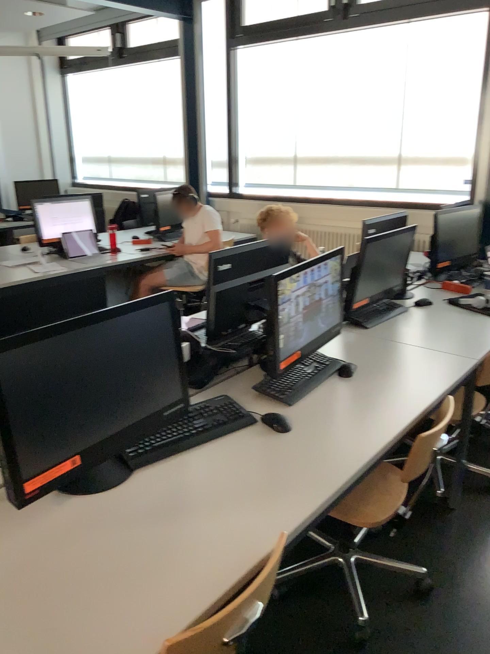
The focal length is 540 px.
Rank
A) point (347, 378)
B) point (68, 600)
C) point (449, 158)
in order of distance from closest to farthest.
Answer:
point (68, 600)
point (347, 378)
point (449, 158)

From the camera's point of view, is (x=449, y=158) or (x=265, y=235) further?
(x=449, y=158)

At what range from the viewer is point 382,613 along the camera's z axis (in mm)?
1939

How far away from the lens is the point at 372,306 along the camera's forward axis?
2.91 meters

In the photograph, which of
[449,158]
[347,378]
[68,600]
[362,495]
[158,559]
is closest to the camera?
[68,600]

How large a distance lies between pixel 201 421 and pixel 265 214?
1.36m

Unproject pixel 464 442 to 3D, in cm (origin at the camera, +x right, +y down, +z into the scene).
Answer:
(106, 59, 262)

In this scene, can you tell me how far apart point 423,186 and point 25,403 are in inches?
169

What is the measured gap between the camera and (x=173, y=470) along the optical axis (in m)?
1.52

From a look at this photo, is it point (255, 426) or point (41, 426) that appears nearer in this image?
point (41, 426)

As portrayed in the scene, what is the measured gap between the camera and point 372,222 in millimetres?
2883

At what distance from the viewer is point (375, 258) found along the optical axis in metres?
2.71

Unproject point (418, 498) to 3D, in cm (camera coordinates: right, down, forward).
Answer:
(82, 83, 254)

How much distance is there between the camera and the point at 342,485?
1506 millimetres

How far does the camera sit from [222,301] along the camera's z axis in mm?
2254

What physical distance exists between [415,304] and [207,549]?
2.25 m

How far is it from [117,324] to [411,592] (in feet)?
4.93

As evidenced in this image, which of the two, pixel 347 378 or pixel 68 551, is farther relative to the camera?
pixel 347 378

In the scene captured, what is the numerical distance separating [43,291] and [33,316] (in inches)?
3.9

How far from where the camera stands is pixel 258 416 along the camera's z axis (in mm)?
1818

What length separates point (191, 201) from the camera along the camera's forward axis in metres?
4.68

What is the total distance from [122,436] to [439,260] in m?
2.80

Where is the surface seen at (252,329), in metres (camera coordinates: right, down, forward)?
(0.03, 0.04, 2.00)
